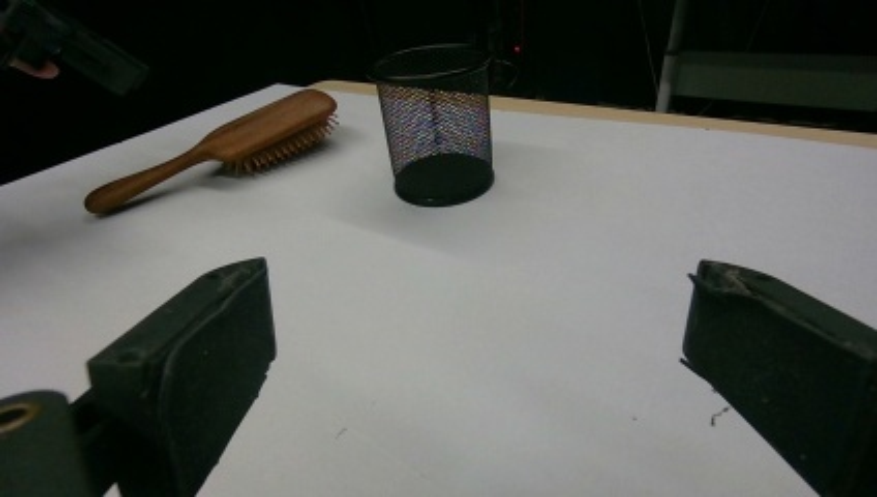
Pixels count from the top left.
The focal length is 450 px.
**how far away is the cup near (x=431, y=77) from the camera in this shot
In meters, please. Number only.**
0.285

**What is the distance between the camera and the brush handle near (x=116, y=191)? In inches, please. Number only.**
15.3

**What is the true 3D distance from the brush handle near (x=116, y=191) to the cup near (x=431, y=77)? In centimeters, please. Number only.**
30.0

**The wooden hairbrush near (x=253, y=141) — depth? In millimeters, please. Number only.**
410

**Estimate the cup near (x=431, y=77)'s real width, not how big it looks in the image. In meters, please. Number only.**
0.075

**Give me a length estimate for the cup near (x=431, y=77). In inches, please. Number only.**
4.9

